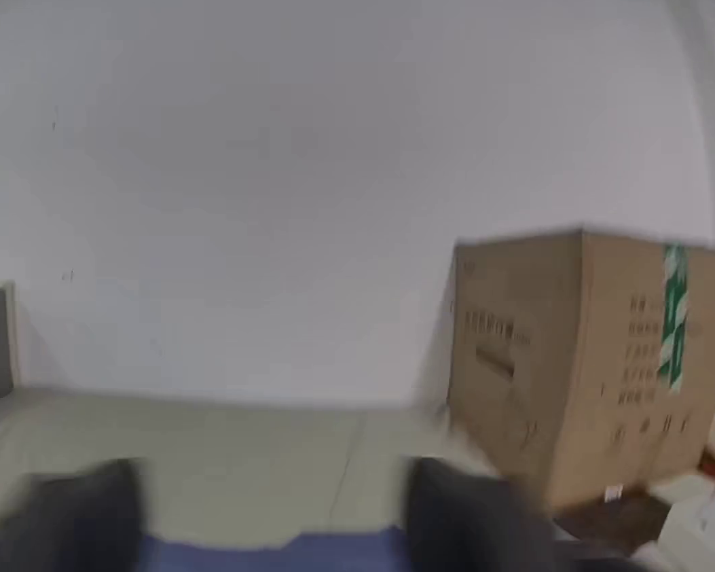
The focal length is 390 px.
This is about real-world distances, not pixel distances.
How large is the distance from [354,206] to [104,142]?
0.845m

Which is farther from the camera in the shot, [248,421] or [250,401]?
[250,401]

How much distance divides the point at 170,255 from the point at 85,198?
372 mm

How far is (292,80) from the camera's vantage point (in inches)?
43.23

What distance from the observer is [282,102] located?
1.097 metres

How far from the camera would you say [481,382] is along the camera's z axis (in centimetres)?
95.4

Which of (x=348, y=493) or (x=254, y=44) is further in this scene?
(x=254, y=44)

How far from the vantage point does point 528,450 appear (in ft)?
2.261

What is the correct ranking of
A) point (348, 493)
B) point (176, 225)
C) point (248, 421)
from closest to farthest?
point (348, 493) → point (248, 421) → point (176, 225)

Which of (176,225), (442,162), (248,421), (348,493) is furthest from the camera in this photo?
(442,162)

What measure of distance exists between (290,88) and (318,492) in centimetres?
110.7

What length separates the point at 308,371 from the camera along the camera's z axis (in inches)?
45.02

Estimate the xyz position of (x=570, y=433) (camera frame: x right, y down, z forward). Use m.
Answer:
(0.390, 0.248, 0.601)

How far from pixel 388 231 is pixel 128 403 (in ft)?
3.117

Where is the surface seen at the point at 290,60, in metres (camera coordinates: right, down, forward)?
(-0.182, -0.724, 1.094)

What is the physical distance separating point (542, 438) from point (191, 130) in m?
1.224

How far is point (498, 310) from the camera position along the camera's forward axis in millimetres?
893

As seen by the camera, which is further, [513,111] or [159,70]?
[513,111]

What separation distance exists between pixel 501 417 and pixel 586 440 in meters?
0.239

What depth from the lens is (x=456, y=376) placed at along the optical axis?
44.81 inches

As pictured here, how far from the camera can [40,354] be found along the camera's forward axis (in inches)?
39.85

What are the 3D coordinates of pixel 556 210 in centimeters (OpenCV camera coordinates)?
(69.5, -25.7, 122.8)

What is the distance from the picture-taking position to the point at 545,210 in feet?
4.010
